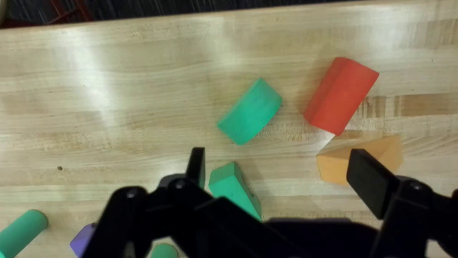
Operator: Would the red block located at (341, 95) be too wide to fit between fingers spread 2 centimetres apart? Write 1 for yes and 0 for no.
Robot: 1
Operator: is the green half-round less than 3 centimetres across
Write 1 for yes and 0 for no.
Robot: 0
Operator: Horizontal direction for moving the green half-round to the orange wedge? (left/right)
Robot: Right.
